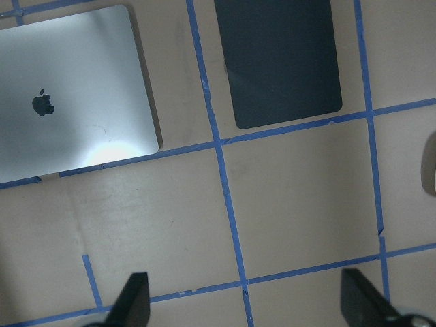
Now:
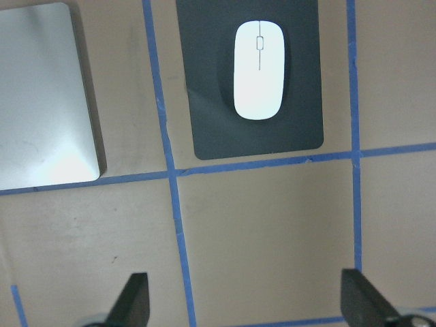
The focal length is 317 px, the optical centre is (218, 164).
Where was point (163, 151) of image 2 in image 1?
[209, 124]
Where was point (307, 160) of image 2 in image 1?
[330, 122]
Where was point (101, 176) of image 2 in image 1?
[159, 150]
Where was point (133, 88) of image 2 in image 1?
[181, 73]
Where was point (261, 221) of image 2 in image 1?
[295, 177]
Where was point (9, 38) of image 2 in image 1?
[77, 38]
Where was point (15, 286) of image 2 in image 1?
[86, 255]
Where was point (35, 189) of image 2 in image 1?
[101, 166]
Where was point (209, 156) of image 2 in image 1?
[248, 125]
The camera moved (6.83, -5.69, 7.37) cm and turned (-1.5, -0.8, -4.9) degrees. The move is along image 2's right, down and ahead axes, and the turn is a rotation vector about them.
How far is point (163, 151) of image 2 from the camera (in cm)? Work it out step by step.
Same point in image 1: (209, 124)
Lens distortion: small
Corrected for the turn = (209, 124) rotated by (1.5, 0.8, 4.9) degrees = (217, 115)
Disparity in x = 217 - 163 = 54 px
Pixels from centre = 217 - 218 = -1 px
Depth = (focal length × move right - pixels from centre × move ahead) / disparity = (317 × 6.83 - (-1) × 7.37) / 54 = (2165.11 - (-7.37)) / 54 = 2172.48 / 54 = 40.2 cm
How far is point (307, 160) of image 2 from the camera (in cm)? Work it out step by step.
Same point in image 1: (330, 122)
Lens distortion: small
Corrected for the turn = (330, 122) rotated by (1.5, 0.8, 4.9) degrees = (339, 123)
Disparity in y = 123 - 160 = -37 px
Pixels from centre = 123 - 164 = -41 px
Depth = (focal length × move down - pixels from centre × move ahead) / disparity = (317 × (-5.69) - (-41) × 7.37) / (-37) = (-1803.73 - (-302.17)) / (-37) = -1501.56 / (-37) = 40.6 cm
